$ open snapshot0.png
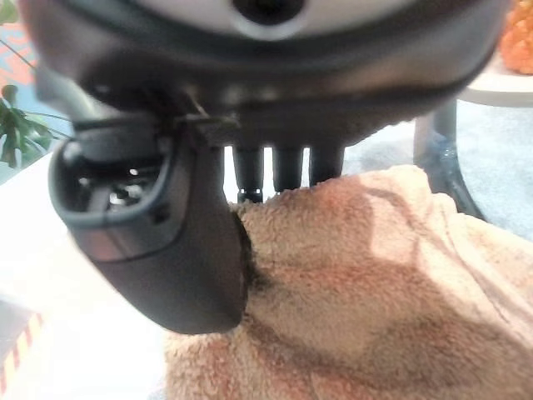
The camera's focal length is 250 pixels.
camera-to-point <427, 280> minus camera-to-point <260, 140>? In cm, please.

2.6 cm

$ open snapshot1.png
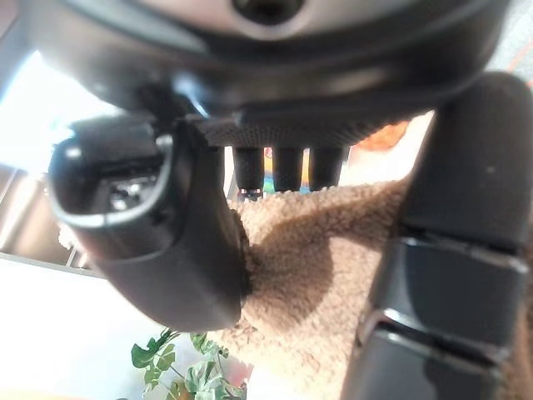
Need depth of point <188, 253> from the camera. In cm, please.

6.3 cm

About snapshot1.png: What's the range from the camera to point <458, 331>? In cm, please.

6.2 cm

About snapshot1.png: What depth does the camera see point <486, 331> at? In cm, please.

6.0 cm

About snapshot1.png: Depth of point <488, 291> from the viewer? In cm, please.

6.2 cm

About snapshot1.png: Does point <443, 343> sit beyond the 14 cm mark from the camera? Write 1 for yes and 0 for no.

0

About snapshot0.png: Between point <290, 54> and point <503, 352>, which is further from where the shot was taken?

point <503, 352>

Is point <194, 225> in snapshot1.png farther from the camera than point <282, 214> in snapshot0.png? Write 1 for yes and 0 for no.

0

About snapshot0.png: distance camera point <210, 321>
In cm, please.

7.7 cm

